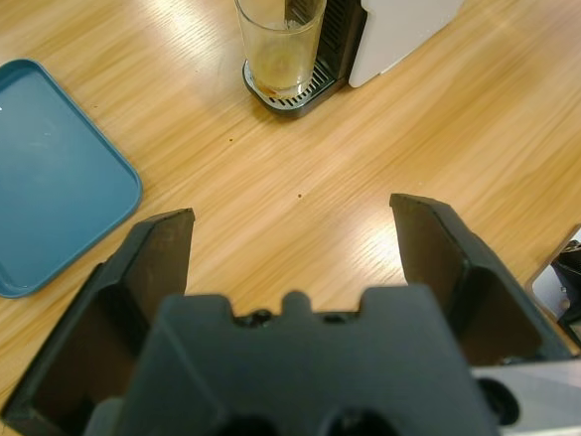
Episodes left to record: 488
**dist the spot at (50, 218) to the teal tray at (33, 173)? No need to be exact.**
0.06 m

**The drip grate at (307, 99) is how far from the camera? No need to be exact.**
0.31 m

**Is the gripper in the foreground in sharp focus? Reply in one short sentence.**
No, the gripper in the foreground looks soft and slightly blurry.

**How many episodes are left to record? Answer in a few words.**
488 episodes

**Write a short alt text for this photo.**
Robot gripper above a wooden table

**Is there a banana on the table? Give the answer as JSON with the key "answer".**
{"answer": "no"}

